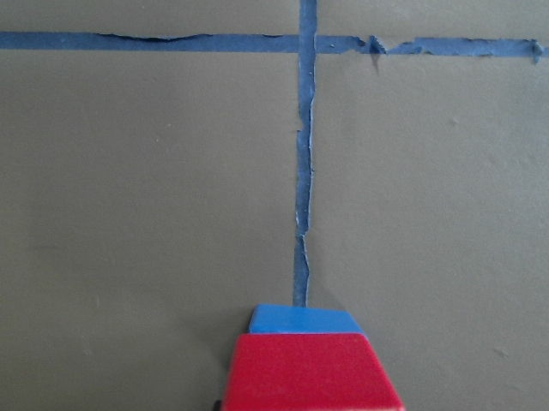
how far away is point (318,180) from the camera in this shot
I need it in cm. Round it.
I'd say 22 centimetres.
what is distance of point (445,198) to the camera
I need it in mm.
The depth is 217 millimetres.
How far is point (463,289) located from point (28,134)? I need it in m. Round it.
Roughly 0.25 metres.
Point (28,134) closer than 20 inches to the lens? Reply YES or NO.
YES
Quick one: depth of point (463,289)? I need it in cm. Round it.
Roughly 22 centimetres.
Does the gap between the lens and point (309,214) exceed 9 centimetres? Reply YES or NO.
YES
